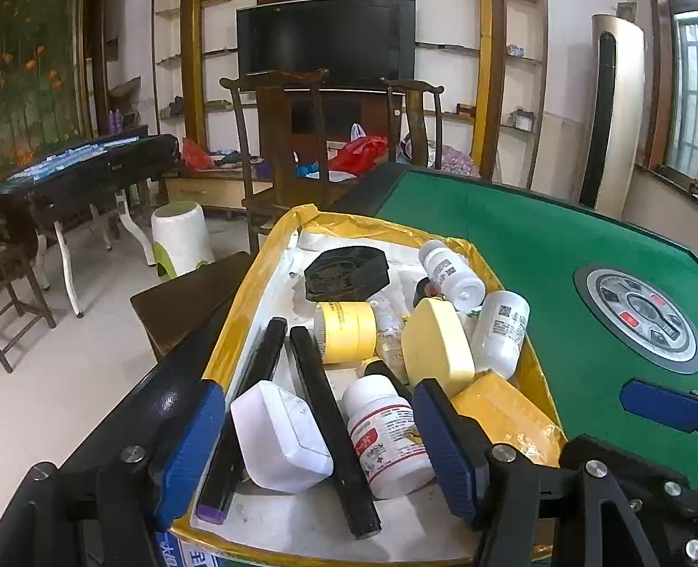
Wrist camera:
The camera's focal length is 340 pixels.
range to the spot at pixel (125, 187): 1.2m
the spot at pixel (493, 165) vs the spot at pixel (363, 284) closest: the spot at pixel (363, 284)
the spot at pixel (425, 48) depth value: 1.8m
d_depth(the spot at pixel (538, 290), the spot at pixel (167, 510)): 0.3m
